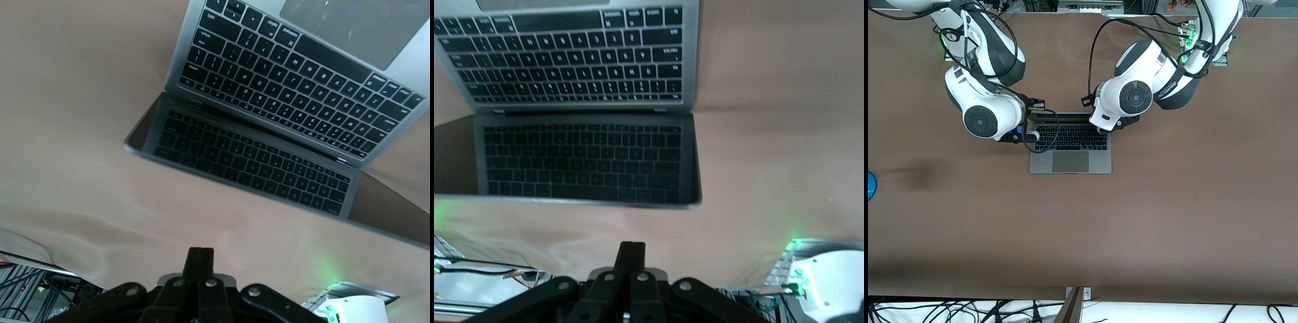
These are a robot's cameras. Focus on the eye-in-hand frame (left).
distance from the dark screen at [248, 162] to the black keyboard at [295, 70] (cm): 11.5
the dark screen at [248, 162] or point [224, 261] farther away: point [224, 261]
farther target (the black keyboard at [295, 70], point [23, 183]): point [23, 183]
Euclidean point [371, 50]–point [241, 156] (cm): 17.8
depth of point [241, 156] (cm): 31.5
